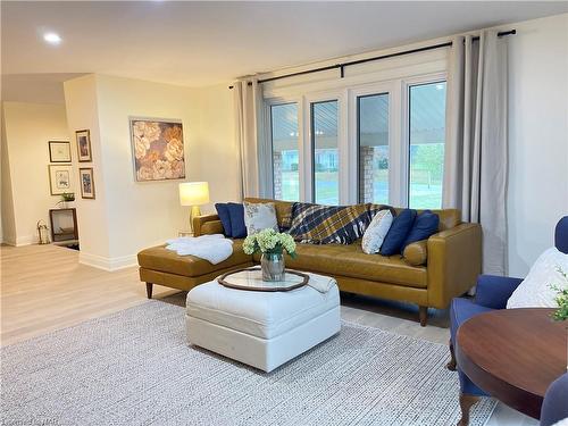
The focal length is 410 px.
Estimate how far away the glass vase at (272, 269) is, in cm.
293.2
